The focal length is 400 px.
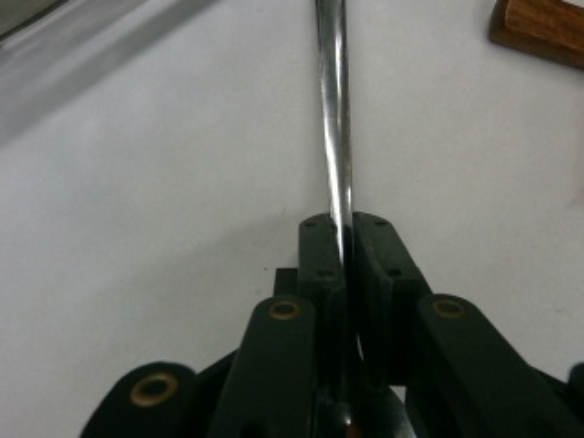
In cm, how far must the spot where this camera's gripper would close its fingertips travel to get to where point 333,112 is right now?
4.0

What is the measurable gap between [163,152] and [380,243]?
2.70 inches

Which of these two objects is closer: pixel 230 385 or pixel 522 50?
pixel 230 385

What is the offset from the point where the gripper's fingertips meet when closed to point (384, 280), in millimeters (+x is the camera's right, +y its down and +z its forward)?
(2, 4, -40)

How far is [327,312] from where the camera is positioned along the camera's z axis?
7.3cm

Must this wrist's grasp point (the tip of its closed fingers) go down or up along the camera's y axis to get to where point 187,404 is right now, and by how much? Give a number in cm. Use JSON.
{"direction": "down", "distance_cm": 1.7}

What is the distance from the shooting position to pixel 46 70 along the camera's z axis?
117 millimetres

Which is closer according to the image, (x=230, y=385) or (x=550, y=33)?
(x=230, y=385)

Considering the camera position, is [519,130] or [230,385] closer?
[230,385]

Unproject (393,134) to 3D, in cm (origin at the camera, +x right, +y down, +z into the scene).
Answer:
(3.1, -2.6, 12.0)

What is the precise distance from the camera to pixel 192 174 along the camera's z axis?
0.114m

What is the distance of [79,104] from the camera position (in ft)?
0.381

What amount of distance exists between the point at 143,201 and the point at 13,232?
3.5 centimetres

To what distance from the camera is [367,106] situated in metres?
0.121

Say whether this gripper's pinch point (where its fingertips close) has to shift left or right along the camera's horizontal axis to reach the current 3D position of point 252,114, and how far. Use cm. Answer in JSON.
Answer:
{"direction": "left", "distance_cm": 2.6}

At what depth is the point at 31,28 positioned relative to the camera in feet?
0.389

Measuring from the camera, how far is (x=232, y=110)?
118mm

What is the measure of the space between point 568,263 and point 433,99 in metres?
0.065

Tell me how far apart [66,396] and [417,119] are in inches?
4.90

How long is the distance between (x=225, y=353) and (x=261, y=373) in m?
0.056

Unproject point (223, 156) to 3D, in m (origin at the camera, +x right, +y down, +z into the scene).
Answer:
(-0.020, -0.018, 0.116)

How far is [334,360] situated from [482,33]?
116mm

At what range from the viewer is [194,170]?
11.5cm

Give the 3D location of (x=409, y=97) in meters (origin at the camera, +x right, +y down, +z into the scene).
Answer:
(0.037, -0.038, 0.122)

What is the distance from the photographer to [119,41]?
0.120 m
